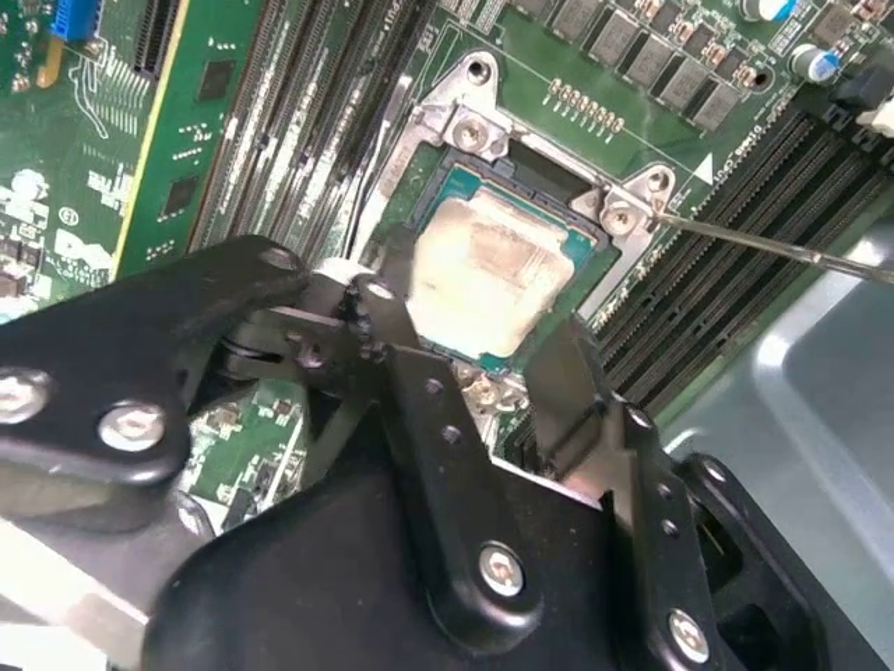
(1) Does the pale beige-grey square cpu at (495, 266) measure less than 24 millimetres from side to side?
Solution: Nope.
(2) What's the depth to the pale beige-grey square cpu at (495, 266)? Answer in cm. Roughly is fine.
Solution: 15 centimetres.
